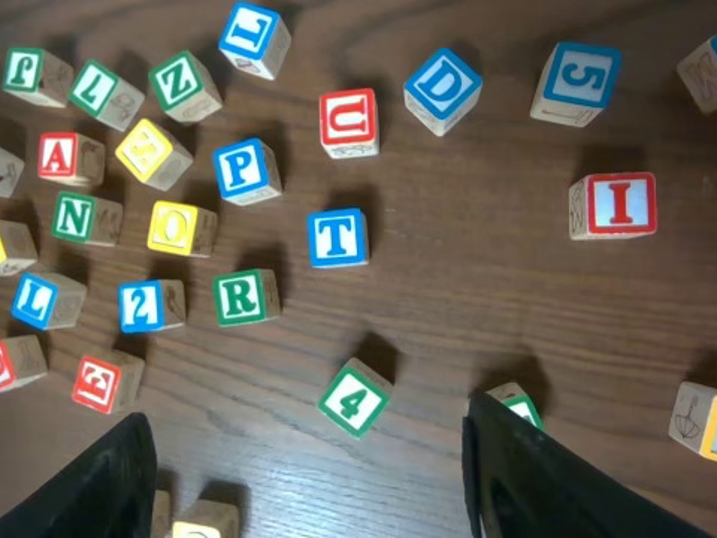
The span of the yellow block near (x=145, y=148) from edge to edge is 1.2 inches.
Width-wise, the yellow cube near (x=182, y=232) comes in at 1.5 inches.
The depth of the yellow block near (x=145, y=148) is 11.8 inches.
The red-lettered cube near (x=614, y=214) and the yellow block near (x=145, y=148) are 10.3 inches apart.
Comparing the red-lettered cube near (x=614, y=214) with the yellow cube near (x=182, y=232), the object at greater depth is the yellow cube.
